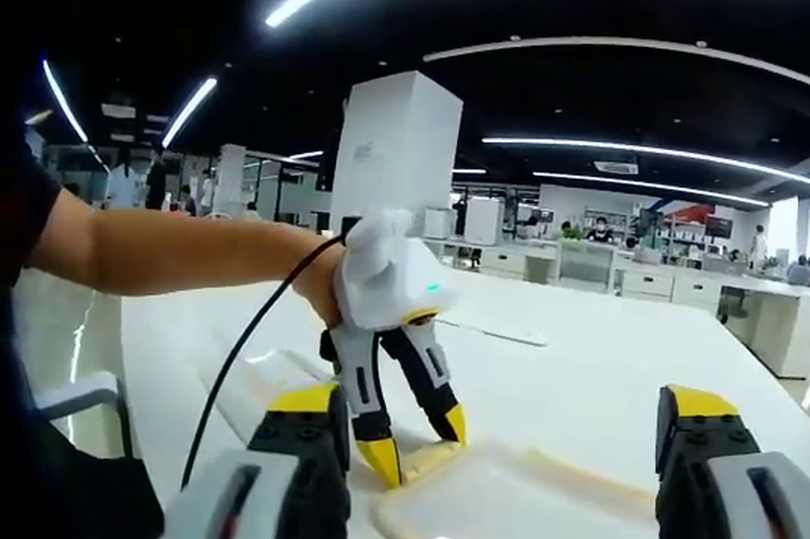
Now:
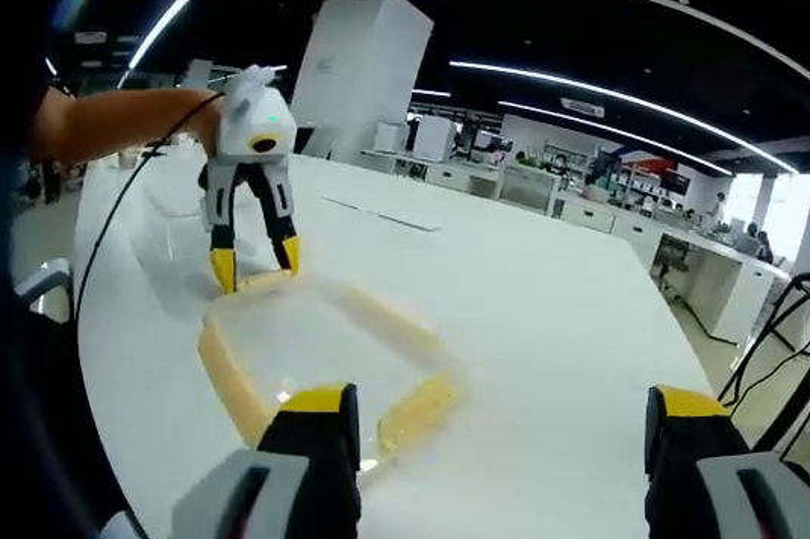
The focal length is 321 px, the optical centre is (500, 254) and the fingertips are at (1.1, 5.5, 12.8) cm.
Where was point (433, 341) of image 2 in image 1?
[645, 497]
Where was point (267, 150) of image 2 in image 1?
[424, 323]
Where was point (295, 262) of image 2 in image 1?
[462, 433]
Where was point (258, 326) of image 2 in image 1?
[455, 522]
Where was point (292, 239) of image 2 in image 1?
[455, 409]
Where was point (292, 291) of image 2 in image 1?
[466, 465]
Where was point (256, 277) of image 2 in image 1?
[421, 458]
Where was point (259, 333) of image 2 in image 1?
[464, 533]
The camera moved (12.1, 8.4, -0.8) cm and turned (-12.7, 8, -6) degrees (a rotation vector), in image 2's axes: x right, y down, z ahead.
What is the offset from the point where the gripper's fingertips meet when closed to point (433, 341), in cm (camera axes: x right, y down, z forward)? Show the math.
Match in image 1: (645, 497)
Lens distortion: too large to triangulate
Depth ≈ 24.3 cm
Right of the camera ≈ -5.3 cm
Down from the camera ≈ 6.9 cm
Offset = (right, down, depth) − fingertips = (-5.3, 6.9, 24.3) − (1.1, 5.5, 12.8) = (-6.4, 1.4, 11.5) cm
Between the fingers? no
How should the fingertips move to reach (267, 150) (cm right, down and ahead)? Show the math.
Match in image 1: (424, 323)
Lens distortion: too large to triangulate
Depth ≈ 21.1 cm
Right of the camera ≈ -20.2 cm
Down from the camera ≈ -8.9 cm
Offset = (right, down, depth) − fingertips = (-20.2, -8.9, 21.1) − (1.1, 5.5, 12.8) = (-21.3, -14.4, 8.3) cm
Between the fingers? no
